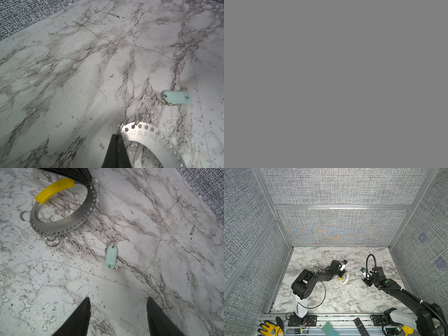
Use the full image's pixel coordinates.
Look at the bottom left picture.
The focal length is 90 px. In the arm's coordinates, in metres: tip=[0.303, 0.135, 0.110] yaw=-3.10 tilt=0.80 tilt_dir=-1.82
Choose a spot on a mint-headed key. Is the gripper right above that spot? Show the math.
Mint-headed key: pixel (111, 257)
Where the gripper would land: (103, 291)
Error right in the picture ≈ 0.013 m
Error up in the picture ≈ 0.064 m
Picture right, in the arm's axes = (cos(yaw), sin(yaw)) = (cos(-3.10), sin(-3.10)) = (-0.999, -0.042)
Picture up, in the arm's axes = (-sin(yaw), cos(yaw)) = (0.042, -0.999)
Move = error right × picture right + error up × picture up = 0.013 × (-0.999, -0.042) + 0.064 × (0.042, -0.999) = (-0.010, -0.064) m
Goal = tip + move = (0.303, 0.135) + (-0.010, -0.064) = (0.293, 0.071) m
Length of the move = √((-0.010)² + (-0.064)²) = 0.065 m
Lined up (within 0.02 m)? 0.065 ≥ 0.02, so no
